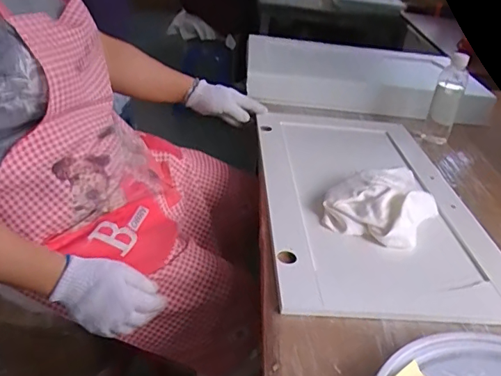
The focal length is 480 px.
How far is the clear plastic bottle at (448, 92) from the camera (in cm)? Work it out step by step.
Opposite edges: (461, 52), (433, 143)
Real size ~ 20.0 cm
Size in pixels = sqrt((461 - 433)**2 + (143 - 52)**2) = 95 px
Distance = focal length * real size / size in pixels = 480 * 20.0 / 95 = 101.1 cm
